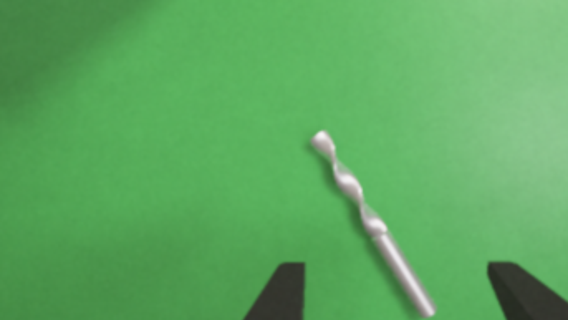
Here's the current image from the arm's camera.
Q1. What's the camera depth reading for the drill bit @ (378,231)? Answer in cm. Reply in plain English.
A1. The depth of the drill bit @ (378,231) is 17.5 centimeters.

Q2. How far should the hand move laterally to line up with the surface at (514,251)? Answer in cm. Reply in plain English.
A2. I need to move sideways to line up with the surface at (514,251), and the move is 5.4 centimeters right.

Q3. Are the gripper and the drill bit @ (378,231) aligned to within 4 centimeters? (yes/no)
A3. Yes

